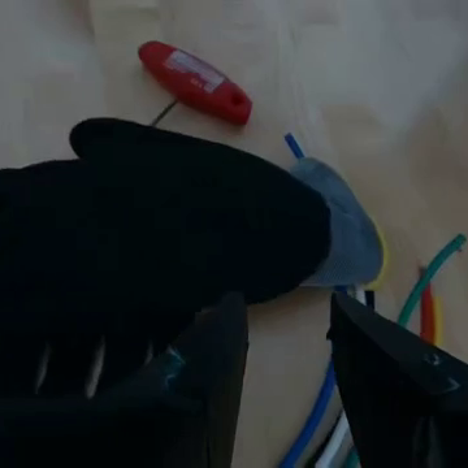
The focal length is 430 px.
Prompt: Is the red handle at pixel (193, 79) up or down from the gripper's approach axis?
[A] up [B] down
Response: A

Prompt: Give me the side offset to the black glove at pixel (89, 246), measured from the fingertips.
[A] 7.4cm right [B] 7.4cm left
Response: B

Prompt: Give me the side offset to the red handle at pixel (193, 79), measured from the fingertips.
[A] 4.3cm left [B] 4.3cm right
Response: A

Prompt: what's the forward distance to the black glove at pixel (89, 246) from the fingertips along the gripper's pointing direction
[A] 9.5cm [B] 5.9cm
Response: B

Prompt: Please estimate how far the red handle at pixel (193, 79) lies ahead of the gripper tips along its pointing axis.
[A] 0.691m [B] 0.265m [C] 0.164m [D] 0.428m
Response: C

